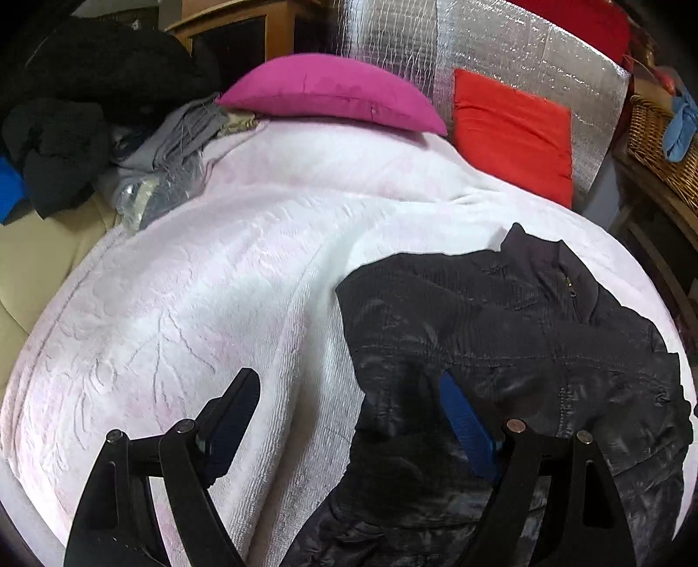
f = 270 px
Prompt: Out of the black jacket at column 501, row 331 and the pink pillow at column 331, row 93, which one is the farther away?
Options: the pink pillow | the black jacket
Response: the pink pillow

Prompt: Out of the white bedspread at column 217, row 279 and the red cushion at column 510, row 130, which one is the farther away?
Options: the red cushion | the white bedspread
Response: the red cushion

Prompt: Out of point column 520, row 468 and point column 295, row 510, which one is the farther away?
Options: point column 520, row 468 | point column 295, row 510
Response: point column 295, row 510

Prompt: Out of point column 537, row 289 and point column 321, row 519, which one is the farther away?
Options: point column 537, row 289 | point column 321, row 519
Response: point column 537, row 289

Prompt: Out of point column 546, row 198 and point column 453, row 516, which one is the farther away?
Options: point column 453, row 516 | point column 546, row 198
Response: point column 546, row 198

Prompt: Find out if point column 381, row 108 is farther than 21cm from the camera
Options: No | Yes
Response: Yes

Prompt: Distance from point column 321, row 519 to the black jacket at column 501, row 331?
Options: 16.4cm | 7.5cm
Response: 16.4cm

